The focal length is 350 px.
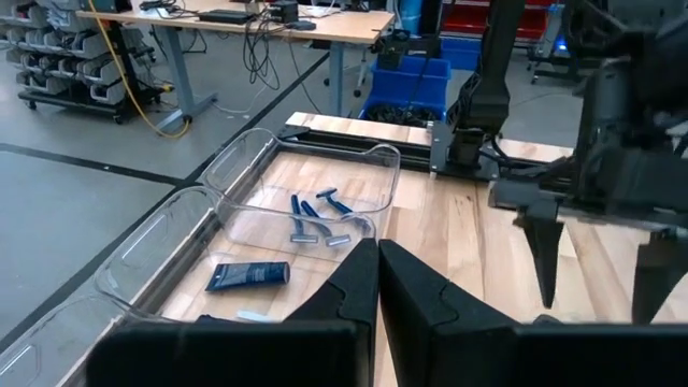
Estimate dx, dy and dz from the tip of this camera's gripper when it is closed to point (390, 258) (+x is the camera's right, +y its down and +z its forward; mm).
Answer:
(1, -3, -19)

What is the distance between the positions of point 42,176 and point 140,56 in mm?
1429

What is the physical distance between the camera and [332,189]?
1.964 ft

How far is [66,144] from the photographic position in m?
2.316

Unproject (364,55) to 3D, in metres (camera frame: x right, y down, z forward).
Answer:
(0.176, -1.368, 3.362)

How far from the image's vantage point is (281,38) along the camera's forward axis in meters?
1.846

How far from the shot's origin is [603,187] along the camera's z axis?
0.850 feet

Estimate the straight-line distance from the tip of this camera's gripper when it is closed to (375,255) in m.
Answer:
0.017

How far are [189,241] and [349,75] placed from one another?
3130 millimetres

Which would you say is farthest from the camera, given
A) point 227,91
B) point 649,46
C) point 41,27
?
point 227,91

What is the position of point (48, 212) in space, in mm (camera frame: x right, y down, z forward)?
(-1555, 82, 1795)

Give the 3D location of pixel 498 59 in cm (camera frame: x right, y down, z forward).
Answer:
(23.1, -20.9, 52.7)

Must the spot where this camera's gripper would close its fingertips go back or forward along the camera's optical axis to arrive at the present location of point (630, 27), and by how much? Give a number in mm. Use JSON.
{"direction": "forward", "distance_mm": 150}

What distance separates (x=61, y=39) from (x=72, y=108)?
0.631 metres

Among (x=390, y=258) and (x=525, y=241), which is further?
(x=525, y=241)

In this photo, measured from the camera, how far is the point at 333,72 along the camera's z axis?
2.256 m

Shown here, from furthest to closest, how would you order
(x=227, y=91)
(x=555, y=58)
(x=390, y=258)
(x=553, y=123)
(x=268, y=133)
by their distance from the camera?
(x=555, y=58)
(x=227, y=91)
(x=553, y=123)
(x=268, y=133)
(x=390, y=258)

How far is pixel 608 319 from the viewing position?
42.2cm

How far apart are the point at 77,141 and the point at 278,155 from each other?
238.0 centimetres

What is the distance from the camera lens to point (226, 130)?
8.265 ft

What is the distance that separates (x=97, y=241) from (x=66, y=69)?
1.519m

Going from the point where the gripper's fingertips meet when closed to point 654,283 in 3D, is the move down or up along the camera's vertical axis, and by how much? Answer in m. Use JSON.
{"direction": "down", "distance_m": 0.048}

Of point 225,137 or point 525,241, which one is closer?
point 525,241

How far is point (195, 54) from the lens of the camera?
3.806 meters

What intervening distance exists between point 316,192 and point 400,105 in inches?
81.83

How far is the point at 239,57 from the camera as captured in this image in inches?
148.07

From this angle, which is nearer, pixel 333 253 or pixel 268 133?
pixel 333 253
